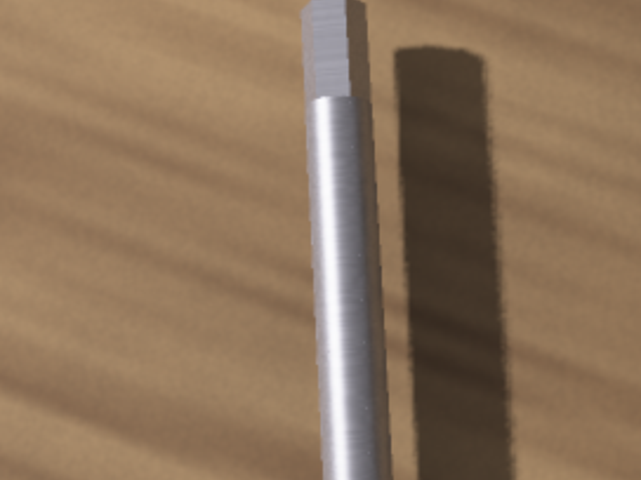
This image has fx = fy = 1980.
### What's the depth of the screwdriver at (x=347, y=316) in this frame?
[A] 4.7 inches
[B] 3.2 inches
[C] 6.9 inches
[C] 6.9 inches

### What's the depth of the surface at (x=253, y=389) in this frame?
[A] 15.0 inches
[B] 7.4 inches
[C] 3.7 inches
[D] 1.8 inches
[B] 7.4 inches

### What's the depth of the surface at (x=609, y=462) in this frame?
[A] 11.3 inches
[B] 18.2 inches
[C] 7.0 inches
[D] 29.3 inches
[C] 7.0 inches

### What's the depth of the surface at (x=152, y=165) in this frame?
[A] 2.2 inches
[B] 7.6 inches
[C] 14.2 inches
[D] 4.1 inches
[B] 7.6 inches

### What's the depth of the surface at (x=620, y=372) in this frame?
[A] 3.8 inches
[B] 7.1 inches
[B] 7.1 inches

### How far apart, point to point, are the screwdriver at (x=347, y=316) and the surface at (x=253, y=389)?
0.6 inches

